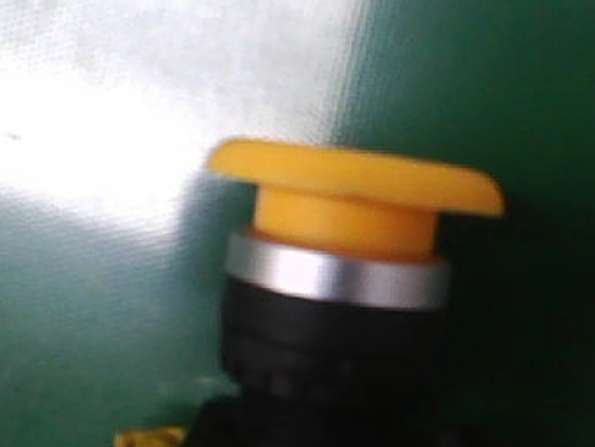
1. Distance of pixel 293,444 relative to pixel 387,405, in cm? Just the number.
1.2
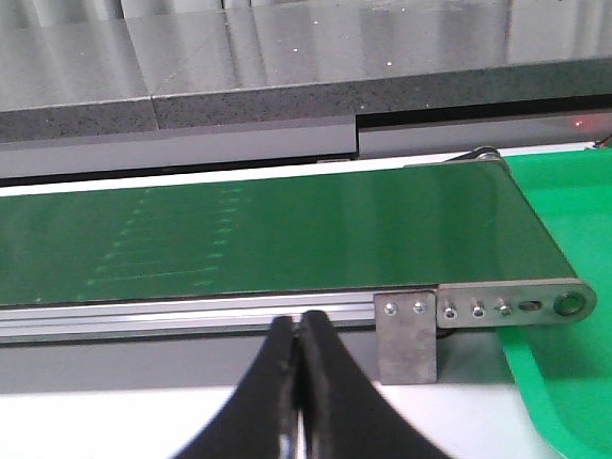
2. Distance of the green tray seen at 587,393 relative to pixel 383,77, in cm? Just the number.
35.8
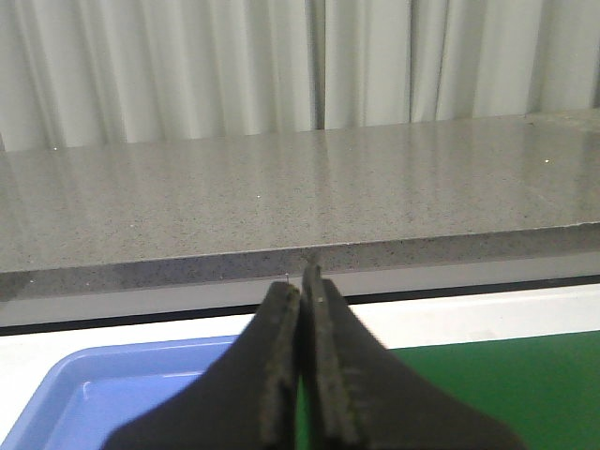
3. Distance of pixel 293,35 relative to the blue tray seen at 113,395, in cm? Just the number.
86.1
